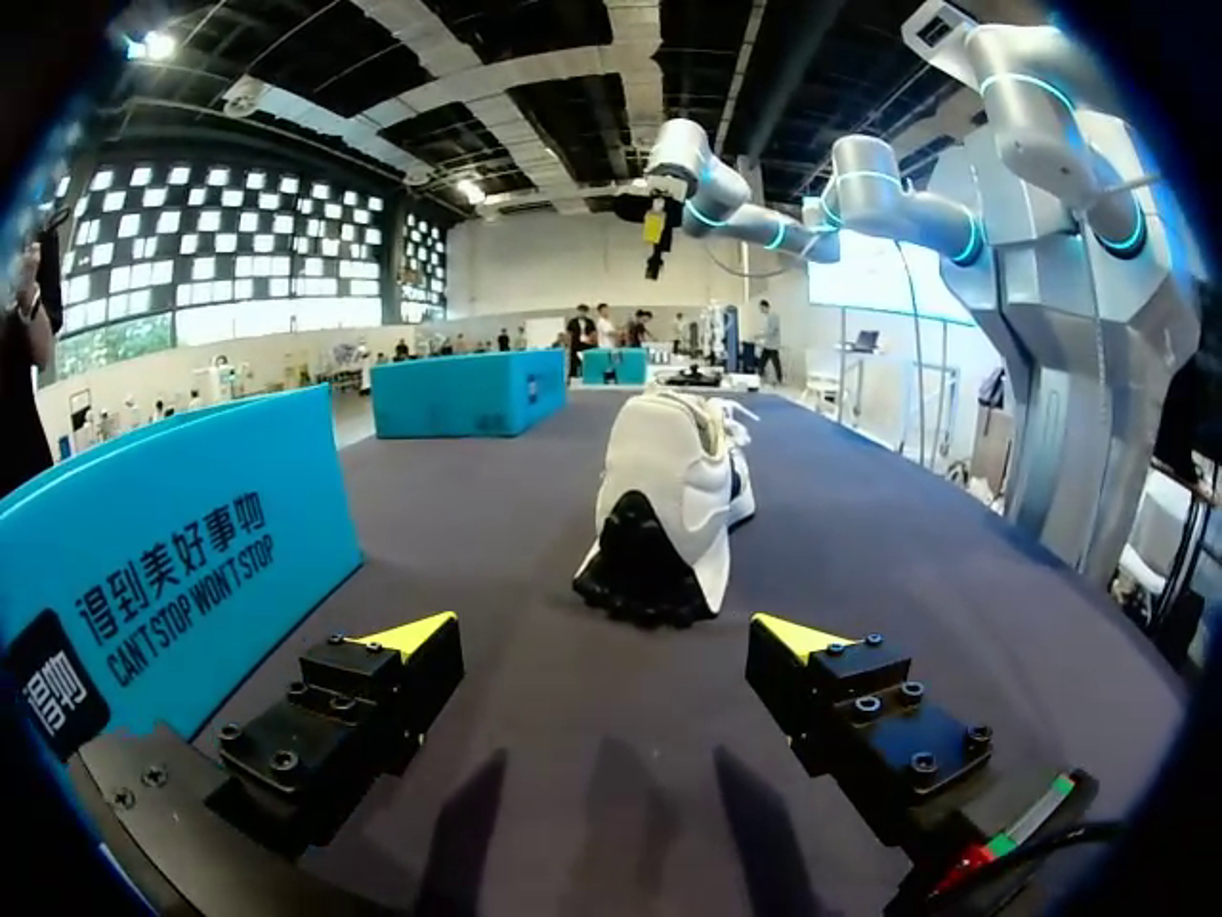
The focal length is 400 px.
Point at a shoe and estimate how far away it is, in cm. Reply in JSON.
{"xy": [655, 568], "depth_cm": 20.4}
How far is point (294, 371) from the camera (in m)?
4.42
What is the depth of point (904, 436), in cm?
272.9
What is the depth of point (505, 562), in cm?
28.0
